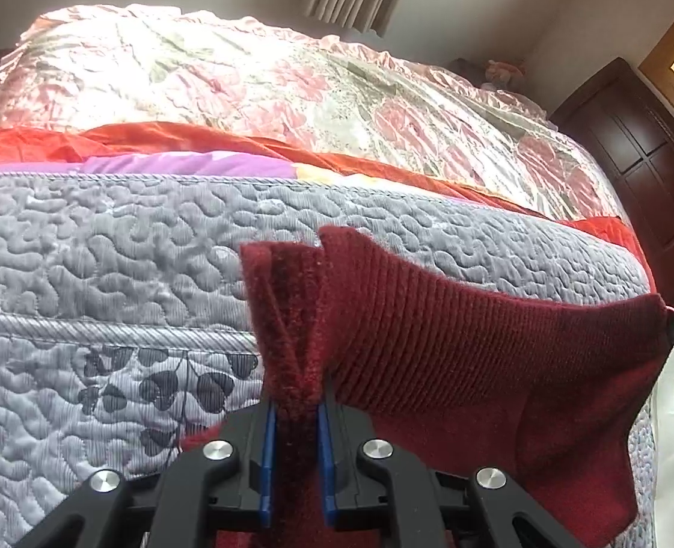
Order the spot at pixel (159, 111) and the spot at pixel (536, 264) by distance to the camera: which is closest?
(A) the spot at pixel (159, 111) (B) the spot at pixel (536, 264)
B
The spot at pixel (61, 26): more than 19 in from the lens or not?
(A) No (B) Yes
B
Determine the additional camera distance of the spot at pixel (526, 19) over the spot at pixel (106, 221).
(A) 45.4 in (B) 91.0 in
A
how far away is the spot at pixel (598, 177) from the camera in this shot
(A) 21.1 in (B) 40.7 in
B
Can you measure the spot at pixel (106, 221) to the spot at pixel (159, 111)?
(A) 10.3 in (B) 19.2 in
B
How far does the spot at pixel (544, 44) lie from the point of view of this shot?
(A) 29.5 in (B) 58.9 in
B
